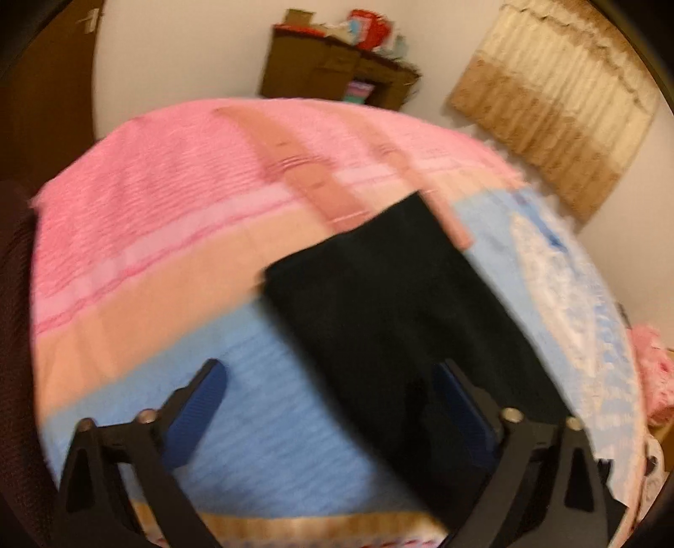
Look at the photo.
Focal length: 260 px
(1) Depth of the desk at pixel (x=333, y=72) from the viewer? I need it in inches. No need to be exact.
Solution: 46 inches.
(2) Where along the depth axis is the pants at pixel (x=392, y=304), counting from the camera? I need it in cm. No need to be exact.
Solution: 13 centimetres.
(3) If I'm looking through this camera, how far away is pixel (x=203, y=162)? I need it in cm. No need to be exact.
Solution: 16 centimetres.
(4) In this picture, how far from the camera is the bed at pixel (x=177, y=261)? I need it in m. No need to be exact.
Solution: 0.13 metres.
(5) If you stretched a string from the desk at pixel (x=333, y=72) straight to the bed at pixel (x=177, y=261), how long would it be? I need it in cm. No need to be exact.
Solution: 167 centimetres.
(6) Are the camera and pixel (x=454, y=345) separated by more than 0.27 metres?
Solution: No.
